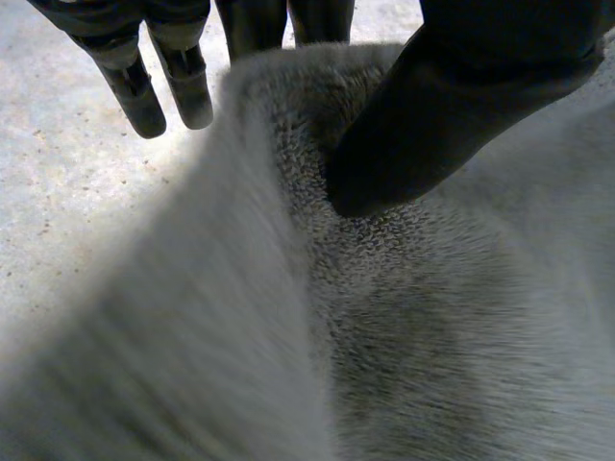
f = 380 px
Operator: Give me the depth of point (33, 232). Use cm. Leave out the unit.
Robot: 55.7
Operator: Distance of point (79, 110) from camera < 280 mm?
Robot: no
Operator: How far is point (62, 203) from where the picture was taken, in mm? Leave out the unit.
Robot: 574
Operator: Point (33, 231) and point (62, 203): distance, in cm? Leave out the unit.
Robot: 5.8
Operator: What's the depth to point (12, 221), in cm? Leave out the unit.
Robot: 56.1
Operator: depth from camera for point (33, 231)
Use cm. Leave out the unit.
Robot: 55.7
